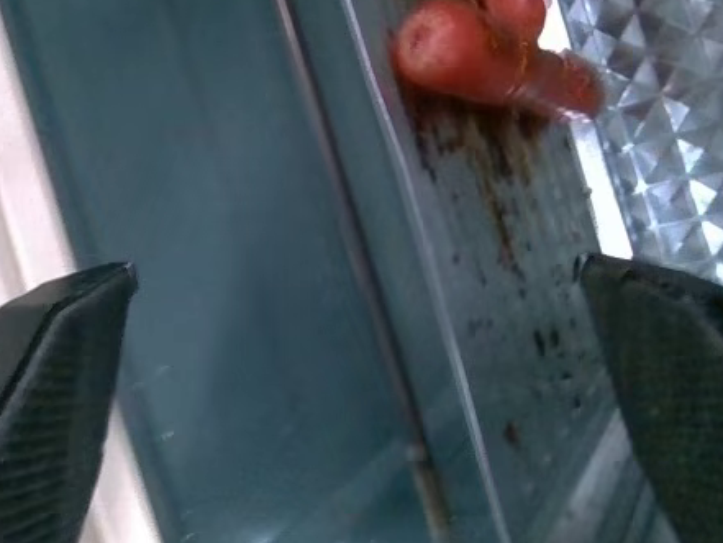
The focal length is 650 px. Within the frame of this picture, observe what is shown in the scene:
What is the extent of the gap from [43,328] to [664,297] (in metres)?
0.073

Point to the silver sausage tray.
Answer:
(450, 258)

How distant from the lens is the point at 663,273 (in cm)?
8.9

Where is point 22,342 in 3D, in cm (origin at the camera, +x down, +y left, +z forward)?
(0.8, 3.7, 6.8)

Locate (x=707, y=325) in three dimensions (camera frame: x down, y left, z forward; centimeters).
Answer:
(0.6, -3.9, 7.6)

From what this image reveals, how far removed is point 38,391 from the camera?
67 millimetres

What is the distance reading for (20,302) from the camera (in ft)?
0.241

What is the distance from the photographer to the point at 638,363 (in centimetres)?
8.8

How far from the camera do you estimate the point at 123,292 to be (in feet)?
0.308

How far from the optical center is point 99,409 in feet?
0.269

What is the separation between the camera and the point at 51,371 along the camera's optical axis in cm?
7.0

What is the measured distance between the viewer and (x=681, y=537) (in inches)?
3.16
